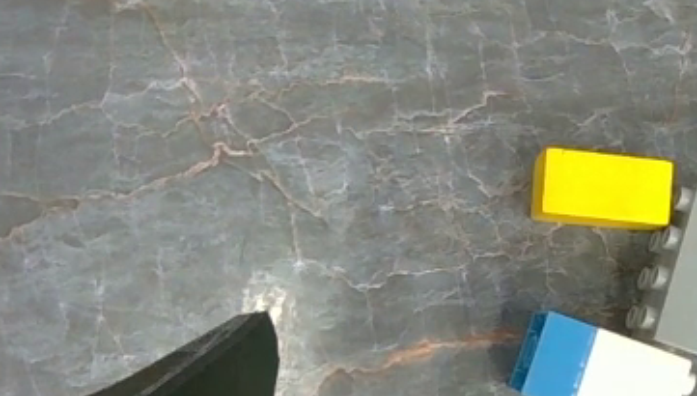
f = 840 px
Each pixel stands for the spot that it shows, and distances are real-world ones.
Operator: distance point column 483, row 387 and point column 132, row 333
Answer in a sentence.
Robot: The 3D distance between point column 483, row 387 and point column 132, row 333 comes to 13.2 cm.
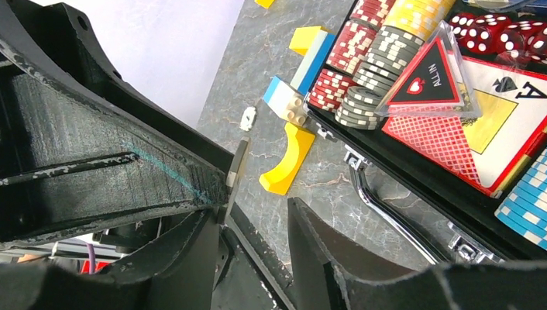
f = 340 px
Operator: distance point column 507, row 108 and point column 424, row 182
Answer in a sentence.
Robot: The 3D distance between point column 507, row 108 and point column 424, row 182 comes to 5.7 cm.
